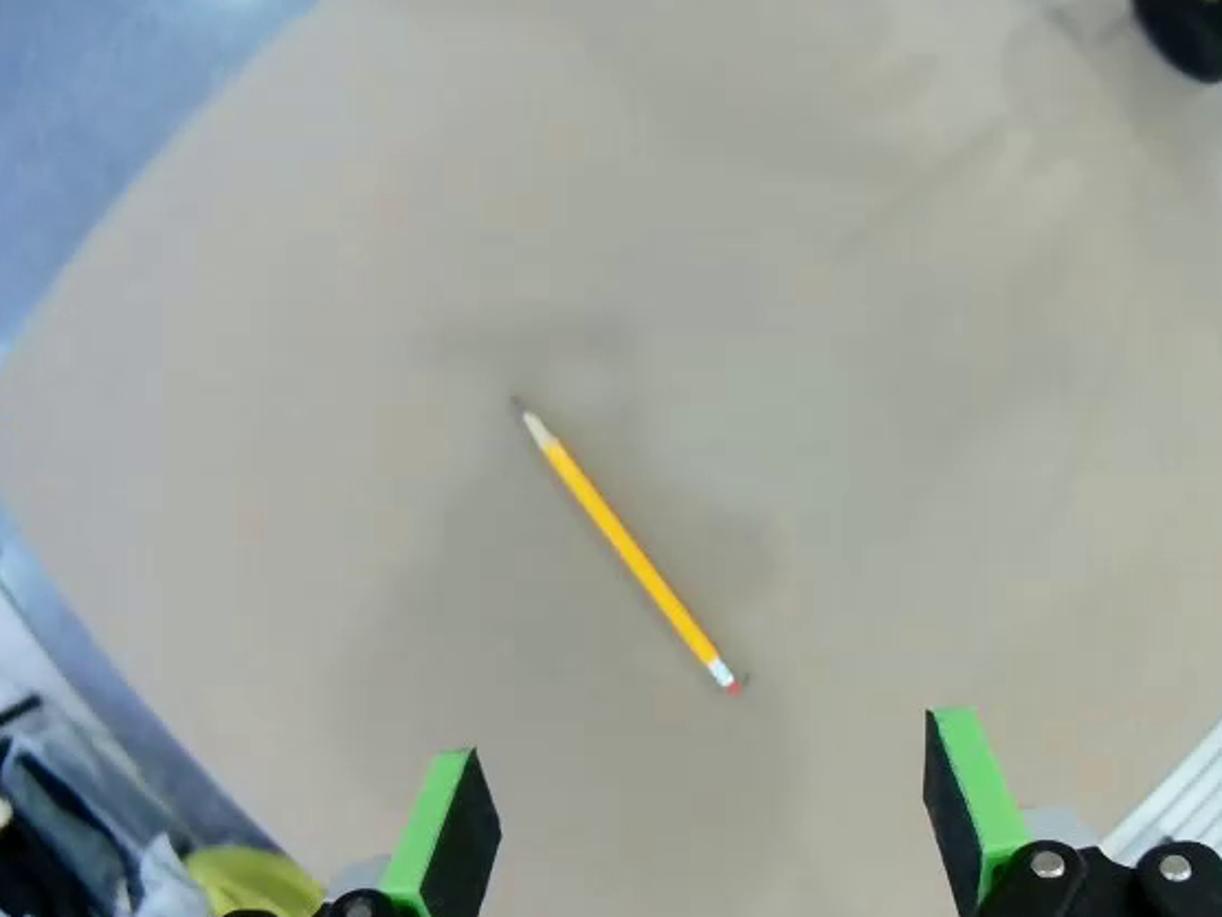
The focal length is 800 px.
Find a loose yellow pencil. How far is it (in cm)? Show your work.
Location: (629, 550)
Opposite edges: (516, 401), (735, 693)
Size in pixels = √((735 - 516)² + (693 - 401)²) = 365 px
Actual size ≈ 16.2 cm
Distance = focal length × actual size / size in pixels = 800 × 16.2 / 365 = 35.5 cm
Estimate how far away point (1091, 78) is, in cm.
33.1
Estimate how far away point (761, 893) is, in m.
0.376
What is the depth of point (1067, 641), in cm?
37.1
